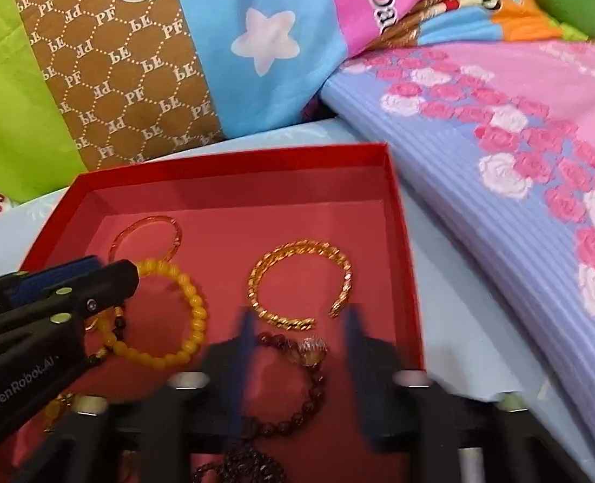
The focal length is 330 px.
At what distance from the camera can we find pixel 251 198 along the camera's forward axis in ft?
0.763

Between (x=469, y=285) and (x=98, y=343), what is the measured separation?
22.9 centimetres

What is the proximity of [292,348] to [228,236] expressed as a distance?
0.306 ft

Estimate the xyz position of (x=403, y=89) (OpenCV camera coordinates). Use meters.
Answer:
(0.090, -0.128, 0.253)

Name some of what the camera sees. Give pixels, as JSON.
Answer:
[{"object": "gold cuff bangle", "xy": [299, 284]}, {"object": "dark bracelet", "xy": [297, 389]}]

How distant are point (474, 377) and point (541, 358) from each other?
0.043 meters

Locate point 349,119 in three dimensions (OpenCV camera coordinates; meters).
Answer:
(0.043, -0.101, 0.263)

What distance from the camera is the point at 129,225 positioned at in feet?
0.811

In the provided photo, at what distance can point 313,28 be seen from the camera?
256mm

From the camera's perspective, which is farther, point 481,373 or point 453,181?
point 453,181

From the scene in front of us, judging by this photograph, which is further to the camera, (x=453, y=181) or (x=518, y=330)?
(x=453, y=181)

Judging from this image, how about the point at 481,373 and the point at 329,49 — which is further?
the point at 329,49

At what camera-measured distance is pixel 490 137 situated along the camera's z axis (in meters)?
0.197

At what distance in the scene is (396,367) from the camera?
0.083 m

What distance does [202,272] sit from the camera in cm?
20.8

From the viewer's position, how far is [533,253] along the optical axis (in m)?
0.139

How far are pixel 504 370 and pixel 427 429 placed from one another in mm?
117

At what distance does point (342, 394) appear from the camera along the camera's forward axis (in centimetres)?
14.8
